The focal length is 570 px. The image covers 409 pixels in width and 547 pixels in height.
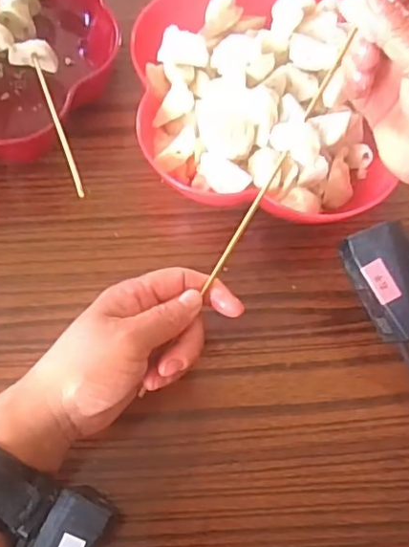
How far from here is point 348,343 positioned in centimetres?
37.3

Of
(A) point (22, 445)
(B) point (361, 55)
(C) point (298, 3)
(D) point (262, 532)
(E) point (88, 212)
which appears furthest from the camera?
(C) point (298, 3)

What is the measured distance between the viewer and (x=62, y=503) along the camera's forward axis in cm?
27.6

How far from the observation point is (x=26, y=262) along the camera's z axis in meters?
0.38

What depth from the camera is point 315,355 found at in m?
0.37

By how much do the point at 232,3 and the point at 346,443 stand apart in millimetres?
318

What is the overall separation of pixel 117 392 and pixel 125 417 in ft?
0.20

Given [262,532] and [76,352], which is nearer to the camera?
[76,352]

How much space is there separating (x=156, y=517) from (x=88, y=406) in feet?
0.29

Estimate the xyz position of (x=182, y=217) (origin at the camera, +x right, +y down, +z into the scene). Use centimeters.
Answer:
(-1.6, -3.7, 40.7)

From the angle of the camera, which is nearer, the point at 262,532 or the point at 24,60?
the point at 262,532

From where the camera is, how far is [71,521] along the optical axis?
276 mm

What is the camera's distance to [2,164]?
0.41m

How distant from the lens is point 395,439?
34.9 cm

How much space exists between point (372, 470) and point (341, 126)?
0.22m

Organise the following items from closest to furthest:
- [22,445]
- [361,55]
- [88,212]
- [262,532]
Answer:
[22,445] → [262,532] → [361,55] → [88,212]

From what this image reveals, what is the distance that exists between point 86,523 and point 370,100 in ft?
1.01

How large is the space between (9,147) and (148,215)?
0.340 ft

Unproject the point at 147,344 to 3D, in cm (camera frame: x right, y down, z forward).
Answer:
(-3.0, 3.8, 29.7)

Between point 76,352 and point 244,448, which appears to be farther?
point 244,448

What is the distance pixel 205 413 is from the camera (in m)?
0.35

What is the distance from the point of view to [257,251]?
1.301 feet

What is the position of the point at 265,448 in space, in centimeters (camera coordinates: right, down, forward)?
(3.7, 10.7, 34.0)
